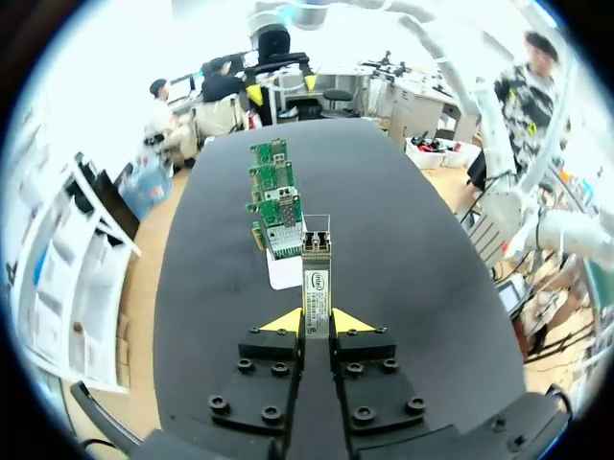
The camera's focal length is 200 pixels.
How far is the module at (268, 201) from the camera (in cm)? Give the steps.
Physical span ≈ 6.2 cm
Edge pixels: (248, 205), (300, 195)
Span in pixels = sqrt((300 - 248)^2 + (205 - 195)^2) = 53 px
Depth = focal length * physical span / span in pixels = 200 * 6.2 / 53 = 23.4 cm
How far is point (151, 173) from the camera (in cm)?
136.5
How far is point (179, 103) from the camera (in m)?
1.70
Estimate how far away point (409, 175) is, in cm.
49.7
